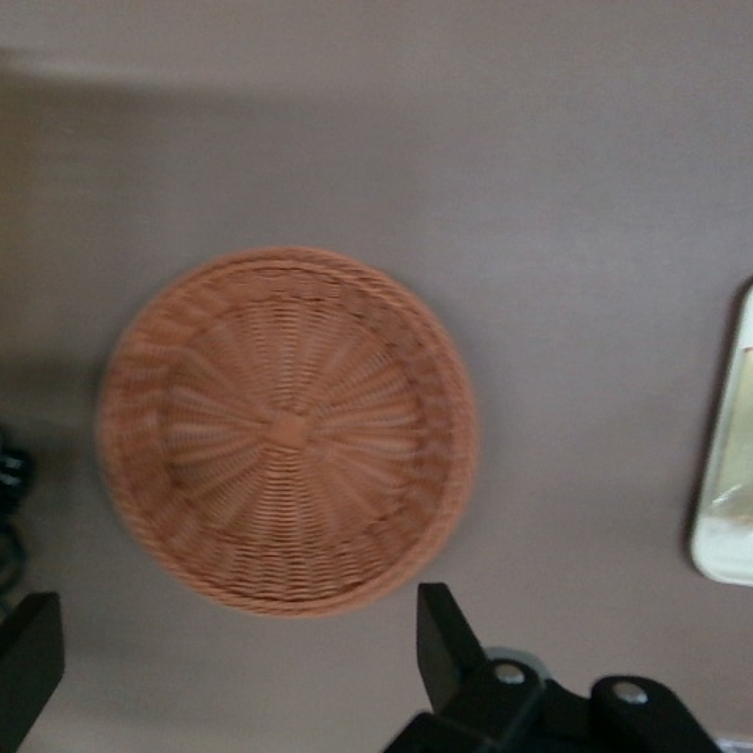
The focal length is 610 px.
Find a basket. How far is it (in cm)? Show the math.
Location: (287, 432)
Edges: (98, 432), (476, 432)
Size in pixels = 476 − 98 = 378 px
Actual size ≈ 29.5 cm
Distance from the camera = focal length × actual size ÷ size in pixels = 610 × 29.5 ÷ 378 = 47.6 cm
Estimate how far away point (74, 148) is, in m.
0.502
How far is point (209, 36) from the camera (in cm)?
48.4
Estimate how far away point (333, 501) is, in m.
0.521
